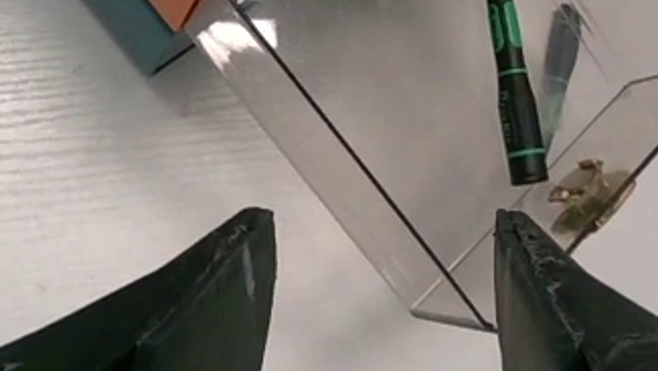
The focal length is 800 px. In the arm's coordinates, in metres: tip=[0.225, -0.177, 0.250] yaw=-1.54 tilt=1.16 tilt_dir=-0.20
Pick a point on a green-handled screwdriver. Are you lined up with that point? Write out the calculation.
Green-handled screwdriver: at (517, 104)
Spot straight below the gripper: (161, 278)
Offset right in the picture ≈ 0.123 m
Offset up in the picture ≈ 0.071 m
Picture right, in the arm's axes = (cos(yaw), sin(yaw)) = (cos(-1.54), sin(-1.54)) = (0.031, -1.000)
Picture up, in the arm's axes = (-sin(yaw), cos(yaw)) = (1.000, 0.031)
Move = offset right · picture right + offset up · picture up = 0.123 · (0.031, -1.000) + 0.071 · (1.000, 0.031) = (0.075, -0.121) m
Target = tip + move = (0.225, -0.177) + (0.075, -0.121) = (0.300, -0.298) m
Length of the move = √(0.075² + (-0.121)²) = 0.142 m
Lined up (within 0.02 m)? 0.142 ≥ 0.02, so no
